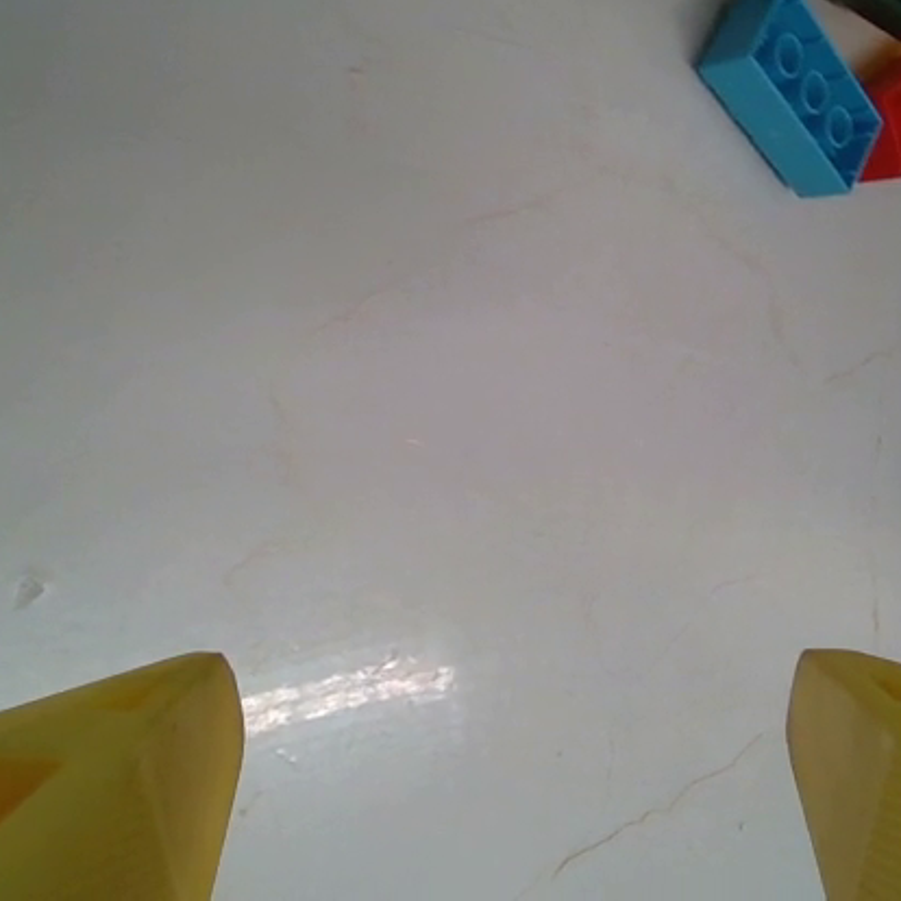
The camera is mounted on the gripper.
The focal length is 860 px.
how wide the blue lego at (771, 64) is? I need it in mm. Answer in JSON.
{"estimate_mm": 39}
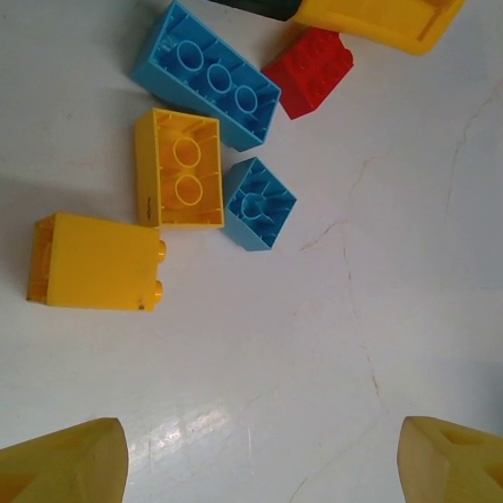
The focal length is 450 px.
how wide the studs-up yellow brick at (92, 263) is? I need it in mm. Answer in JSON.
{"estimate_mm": 31}
